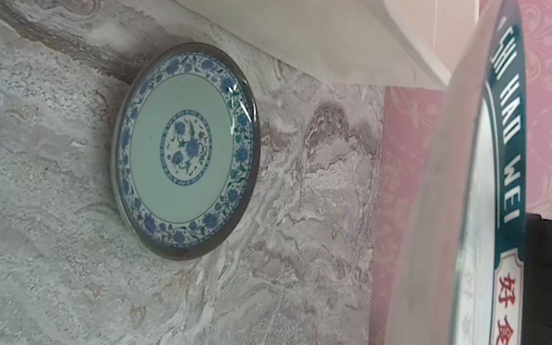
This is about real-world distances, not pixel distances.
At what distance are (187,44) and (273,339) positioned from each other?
30.1 cm

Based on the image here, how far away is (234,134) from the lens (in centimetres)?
44.6

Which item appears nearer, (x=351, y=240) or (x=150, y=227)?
(x=150, y=227)

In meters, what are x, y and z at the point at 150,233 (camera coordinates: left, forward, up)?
(0.080, 0.370, -0.036)

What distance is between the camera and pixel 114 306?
1.207 ft

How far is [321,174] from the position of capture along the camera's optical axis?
0.600m

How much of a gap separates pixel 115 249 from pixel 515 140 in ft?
0.911

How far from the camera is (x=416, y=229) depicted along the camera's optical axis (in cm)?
8.7

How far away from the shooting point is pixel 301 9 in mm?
331

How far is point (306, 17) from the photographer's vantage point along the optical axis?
347 millimetres

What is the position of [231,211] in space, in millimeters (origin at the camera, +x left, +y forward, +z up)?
(33, 439, -28)

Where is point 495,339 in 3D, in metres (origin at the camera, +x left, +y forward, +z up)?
(-0.080, 0.172, -0.058)

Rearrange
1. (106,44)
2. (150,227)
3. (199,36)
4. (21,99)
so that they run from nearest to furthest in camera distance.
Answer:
(21,99), (106,44), (150,227), (199,36)

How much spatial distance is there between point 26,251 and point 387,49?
10.23 inches

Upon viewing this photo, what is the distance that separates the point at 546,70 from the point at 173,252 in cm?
61.6

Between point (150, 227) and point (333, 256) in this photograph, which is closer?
point (150, 227)

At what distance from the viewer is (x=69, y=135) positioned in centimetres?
32.8

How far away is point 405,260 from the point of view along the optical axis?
0.086 m

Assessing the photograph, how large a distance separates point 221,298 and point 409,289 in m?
0.389

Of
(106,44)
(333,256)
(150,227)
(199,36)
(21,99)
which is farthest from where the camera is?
(333,256)

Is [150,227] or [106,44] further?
[150,227]

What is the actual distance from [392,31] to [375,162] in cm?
46.0

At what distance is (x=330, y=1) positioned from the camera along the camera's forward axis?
30.0 cm
